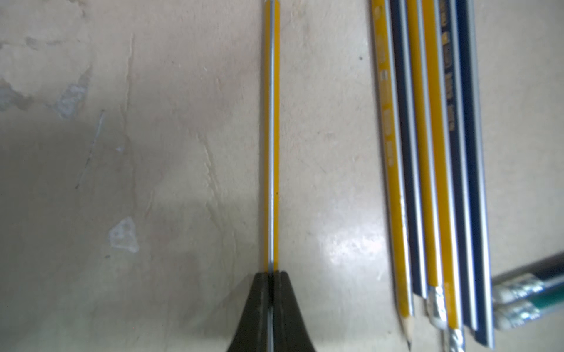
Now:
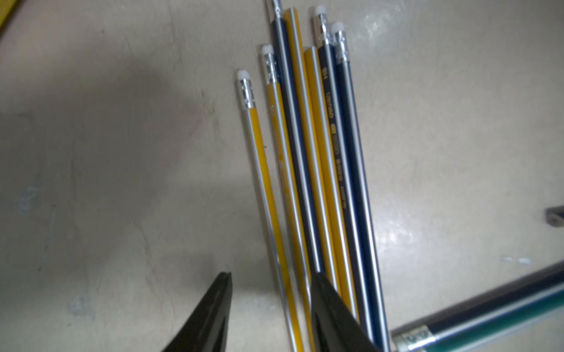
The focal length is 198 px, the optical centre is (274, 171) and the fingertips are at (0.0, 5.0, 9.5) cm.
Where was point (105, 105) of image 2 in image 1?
out of view
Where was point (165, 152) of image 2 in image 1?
[243, 56]
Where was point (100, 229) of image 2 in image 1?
[156, 142]
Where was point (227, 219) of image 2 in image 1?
[311, 139]
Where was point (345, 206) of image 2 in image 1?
[452, 128]
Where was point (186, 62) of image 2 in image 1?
out of view
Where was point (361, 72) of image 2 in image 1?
out of view
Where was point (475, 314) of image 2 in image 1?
out of view
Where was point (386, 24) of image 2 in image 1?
out of view
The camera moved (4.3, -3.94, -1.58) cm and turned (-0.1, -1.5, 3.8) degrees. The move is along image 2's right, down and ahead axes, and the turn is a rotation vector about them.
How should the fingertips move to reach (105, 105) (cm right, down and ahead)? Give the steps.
Same point in image 1: out of view, so can't triangulate
Estimated depth ≈ 10.4 cm
Right of the camera ≈ -8.9 cm
Down from the camera ≈ -3.2 cm
From the fingertips = (right, down, depth) − fingertips = (-8.9, -3.2, 10.4) − (0.0, 5.0, 9.5) = (-8.9, -8.2, 0.9) cm
Would the fingertips close on that exact spot? no
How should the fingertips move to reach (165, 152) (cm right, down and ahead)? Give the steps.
Same point in image 1: (243, 56)
Lens distortion: small
Corrected for the turn = (243, 56) rotated by (0.1, 1.5, -3.8) degrees = (241, 58)
Disparity in y = 58 − 152 = -94 px
Pixels from centre = 58 − 171 = -113 px
Depth = (focal length × move down − pixels from centre × move ahead) / disparity = (198 × (-3.94) − (-113) × (-1.58)) / (-94) = (-780.12 − 178.54) / (-94) = -958.66 / (-94) = 10.2 cm
Right of the camera = (x − centre x) × depth / focal length = (165 − 274) × 10.2 / 198 = -5.6 cm
Down from the camera = (y − centre y) × depth / focal length = (152 − 171) × 10.2 / 198 = -1.0 cm
From the fingertips = (right, down, depth) − fingertips = (-5.6, -1.0, 10.2) − (0.0, 5.0, 9.5) = (-5.6, -6.0, 0.7) cm
Would the fingertips close on that exact spot? no
